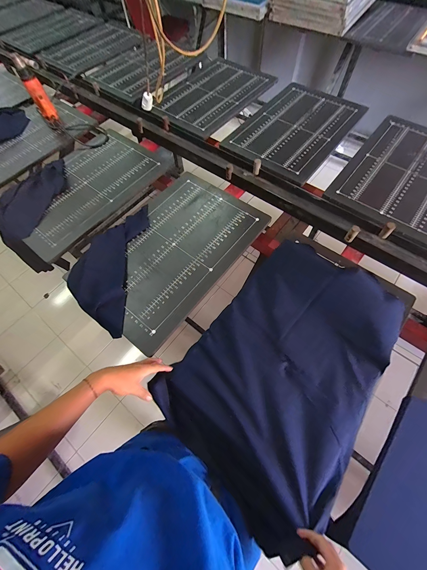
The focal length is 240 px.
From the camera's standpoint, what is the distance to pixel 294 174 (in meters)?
0.94

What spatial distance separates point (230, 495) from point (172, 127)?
1346mm

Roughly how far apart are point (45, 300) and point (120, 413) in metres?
1.11

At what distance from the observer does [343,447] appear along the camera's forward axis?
21.27 inches

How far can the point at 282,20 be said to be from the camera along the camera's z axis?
5.298ft

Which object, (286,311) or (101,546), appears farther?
(286,311)

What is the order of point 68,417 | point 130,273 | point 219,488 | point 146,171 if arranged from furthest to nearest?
point 146,171, point 130,273, point 219,488, point 68,417

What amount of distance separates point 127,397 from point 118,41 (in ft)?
8.08

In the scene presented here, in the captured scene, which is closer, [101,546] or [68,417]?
[101,546]

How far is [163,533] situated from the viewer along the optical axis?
28.6 centimetres

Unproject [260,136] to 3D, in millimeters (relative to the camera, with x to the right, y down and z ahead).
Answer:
(210, -655, 1064)

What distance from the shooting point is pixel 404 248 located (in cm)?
77.9

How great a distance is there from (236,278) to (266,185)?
406 millimetres

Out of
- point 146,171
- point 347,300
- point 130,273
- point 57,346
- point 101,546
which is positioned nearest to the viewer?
point 101,546

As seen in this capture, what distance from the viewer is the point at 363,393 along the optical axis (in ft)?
1.90

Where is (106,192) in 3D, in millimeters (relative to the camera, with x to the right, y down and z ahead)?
(-426, -369, 956)

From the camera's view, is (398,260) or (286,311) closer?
(286,311)

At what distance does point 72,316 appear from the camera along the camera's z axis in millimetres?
1773

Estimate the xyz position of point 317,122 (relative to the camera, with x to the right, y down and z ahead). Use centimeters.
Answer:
(47.3, -73.8, 109.4)

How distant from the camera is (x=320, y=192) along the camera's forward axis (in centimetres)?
93.2

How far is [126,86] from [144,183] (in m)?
0.78

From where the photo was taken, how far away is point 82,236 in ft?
2.92

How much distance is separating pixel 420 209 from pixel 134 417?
172.3 cm
